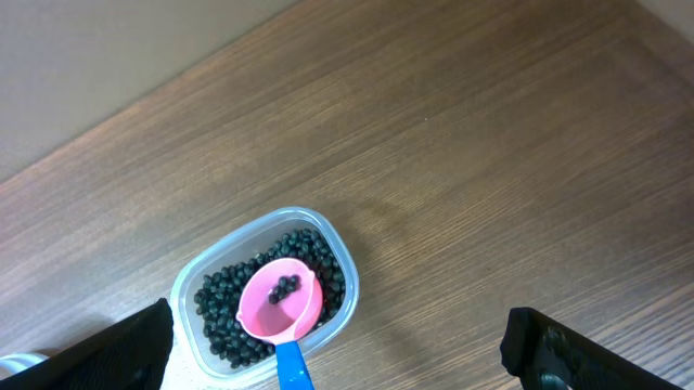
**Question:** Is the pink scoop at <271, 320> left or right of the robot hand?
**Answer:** left

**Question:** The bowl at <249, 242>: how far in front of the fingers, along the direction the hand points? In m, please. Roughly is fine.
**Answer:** 0.20 m

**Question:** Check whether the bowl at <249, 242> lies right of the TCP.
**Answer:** no

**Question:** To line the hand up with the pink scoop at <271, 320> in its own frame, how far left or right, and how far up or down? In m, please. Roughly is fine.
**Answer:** 0.07 m to the left / 0.17 m down

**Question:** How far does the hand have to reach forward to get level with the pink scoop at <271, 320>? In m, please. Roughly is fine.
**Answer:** 0.17 m

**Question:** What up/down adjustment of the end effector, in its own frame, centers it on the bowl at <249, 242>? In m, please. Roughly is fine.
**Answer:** 0.10 m down

